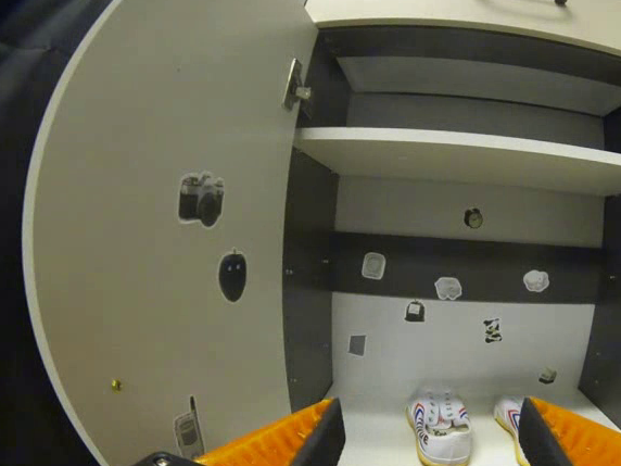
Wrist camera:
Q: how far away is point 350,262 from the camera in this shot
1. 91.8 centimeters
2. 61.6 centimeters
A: 2
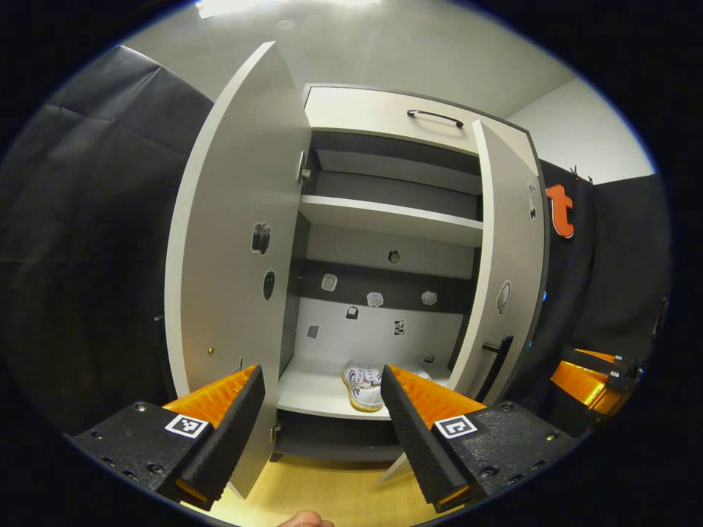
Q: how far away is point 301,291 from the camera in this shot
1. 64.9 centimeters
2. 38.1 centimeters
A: 1
